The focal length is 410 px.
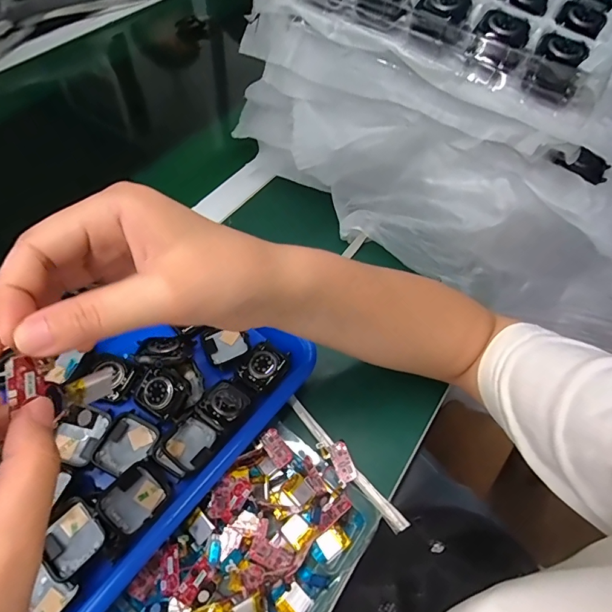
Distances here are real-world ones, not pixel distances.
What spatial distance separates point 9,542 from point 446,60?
1.242ft

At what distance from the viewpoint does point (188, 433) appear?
1.029ft

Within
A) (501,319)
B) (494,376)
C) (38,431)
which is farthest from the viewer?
(501,319)

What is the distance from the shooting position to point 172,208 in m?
0.18

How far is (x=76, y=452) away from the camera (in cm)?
30.4

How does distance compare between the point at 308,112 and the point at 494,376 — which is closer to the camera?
the point at 494,376

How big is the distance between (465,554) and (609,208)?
33.0cm

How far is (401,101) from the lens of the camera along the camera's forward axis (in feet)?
1.13

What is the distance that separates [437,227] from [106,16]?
674mm

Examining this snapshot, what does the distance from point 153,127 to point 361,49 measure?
155.6 centimetres

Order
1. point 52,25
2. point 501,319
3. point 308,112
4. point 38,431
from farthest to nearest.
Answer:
point 52,25 → point 308,112 → point 501,319 → point 38,431

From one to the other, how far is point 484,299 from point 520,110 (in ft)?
0.56

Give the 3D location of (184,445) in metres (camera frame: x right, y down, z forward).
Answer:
(-0.091, 0.104, 0.308)

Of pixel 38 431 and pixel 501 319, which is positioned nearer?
pixel 38 431

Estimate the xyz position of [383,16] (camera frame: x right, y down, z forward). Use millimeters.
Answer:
(61, -230, 328)

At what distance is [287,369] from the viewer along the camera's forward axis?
346 mm

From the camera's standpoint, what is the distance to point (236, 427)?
12.58 inches

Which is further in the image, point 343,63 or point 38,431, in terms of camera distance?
point 343,63

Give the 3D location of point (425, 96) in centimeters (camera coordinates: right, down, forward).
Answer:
(9.7, -17.0, 33.7)

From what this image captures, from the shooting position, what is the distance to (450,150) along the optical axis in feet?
1.18

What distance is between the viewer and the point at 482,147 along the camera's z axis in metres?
0.34

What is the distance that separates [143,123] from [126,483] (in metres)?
1.68

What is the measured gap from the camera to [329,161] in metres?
0.39
